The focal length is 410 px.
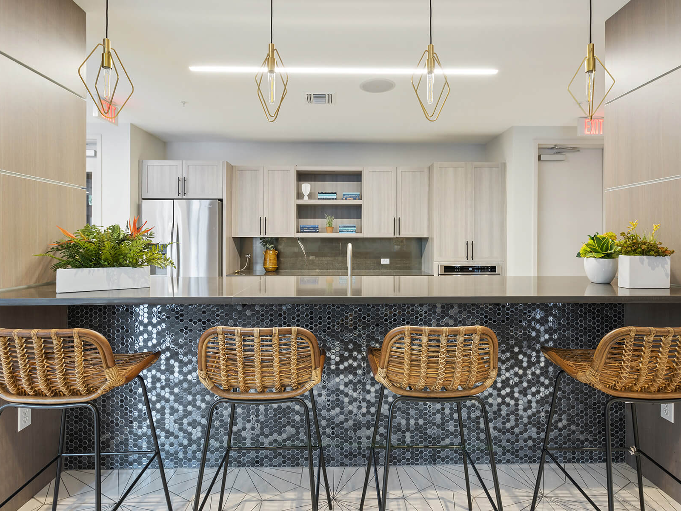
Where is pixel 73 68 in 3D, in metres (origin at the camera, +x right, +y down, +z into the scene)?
(-1.41, -0.99, 2.19)

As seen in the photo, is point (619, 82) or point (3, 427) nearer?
point (3, 427)

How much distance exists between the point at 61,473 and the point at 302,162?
3773 mm

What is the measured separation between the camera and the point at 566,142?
4354 mm

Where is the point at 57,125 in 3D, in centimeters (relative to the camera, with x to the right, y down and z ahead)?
(-140, -64, 204)

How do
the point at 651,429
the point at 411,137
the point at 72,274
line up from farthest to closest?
the point at 411,137
the point at 651,429
the point at 72,274

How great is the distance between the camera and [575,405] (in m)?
2.12

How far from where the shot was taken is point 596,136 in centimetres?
427

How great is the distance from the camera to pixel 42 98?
6.37 feet

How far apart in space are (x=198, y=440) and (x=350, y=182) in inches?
141

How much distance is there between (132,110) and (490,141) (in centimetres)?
387

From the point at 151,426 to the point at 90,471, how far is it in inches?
29.8

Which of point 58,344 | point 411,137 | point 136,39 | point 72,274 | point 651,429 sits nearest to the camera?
point 58,344

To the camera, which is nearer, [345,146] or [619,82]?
[619,82]

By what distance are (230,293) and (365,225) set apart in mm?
3219

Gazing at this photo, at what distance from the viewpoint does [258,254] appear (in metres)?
5.06

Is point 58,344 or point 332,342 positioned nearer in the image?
point 58,344

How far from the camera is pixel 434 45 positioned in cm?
263

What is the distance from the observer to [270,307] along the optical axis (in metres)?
2.01

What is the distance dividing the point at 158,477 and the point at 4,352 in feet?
3.42

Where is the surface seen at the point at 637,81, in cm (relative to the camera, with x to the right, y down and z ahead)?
(150, -88, 209)

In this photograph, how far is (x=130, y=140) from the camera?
4232 millimetres

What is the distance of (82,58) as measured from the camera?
2.28 metres
